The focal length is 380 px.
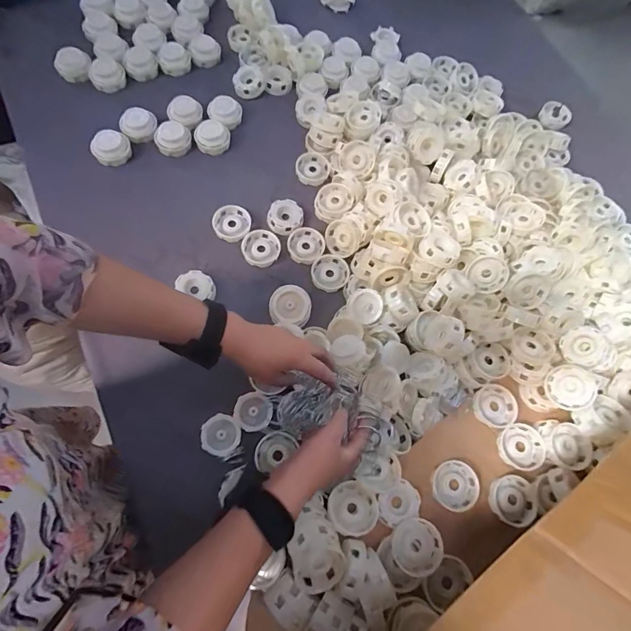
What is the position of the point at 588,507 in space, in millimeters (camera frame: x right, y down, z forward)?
(236, 166, 329)

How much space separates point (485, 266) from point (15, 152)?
964 millimetres

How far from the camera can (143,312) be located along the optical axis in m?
0.366

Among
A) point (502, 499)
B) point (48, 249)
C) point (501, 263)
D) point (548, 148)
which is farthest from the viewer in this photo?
point (548, 148)

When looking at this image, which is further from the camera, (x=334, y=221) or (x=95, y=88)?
(x=95, y=88)

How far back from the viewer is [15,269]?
27.9 cm

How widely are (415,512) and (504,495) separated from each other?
0.422 ft

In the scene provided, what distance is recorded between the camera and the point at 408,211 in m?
0.596

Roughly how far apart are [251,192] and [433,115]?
36.7cm

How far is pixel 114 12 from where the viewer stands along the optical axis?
71.8 centimetres

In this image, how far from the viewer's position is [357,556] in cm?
43.5

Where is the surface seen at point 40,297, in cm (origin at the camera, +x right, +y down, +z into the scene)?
(-21.4, -1.4, 29.6)

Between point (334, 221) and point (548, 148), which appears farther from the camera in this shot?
point (548, 148)

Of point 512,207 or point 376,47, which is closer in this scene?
point 512,207

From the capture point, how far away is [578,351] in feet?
1.796

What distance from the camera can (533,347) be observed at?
1.875 feet

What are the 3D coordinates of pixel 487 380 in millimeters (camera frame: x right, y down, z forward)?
(251, 95, 556)

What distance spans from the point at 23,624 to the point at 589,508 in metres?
0.413

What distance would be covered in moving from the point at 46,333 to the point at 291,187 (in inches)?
23.69

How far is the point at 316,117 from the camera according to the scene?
2.194ft

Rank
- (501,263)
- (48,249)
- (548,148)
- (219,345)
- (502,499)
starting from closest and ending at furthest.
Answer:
(48,249)
(219,345)
(502,499)
(501,263)
(548,148)

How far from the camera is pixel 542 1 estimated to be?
1.810m

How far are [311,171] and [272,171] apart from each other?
67 mm
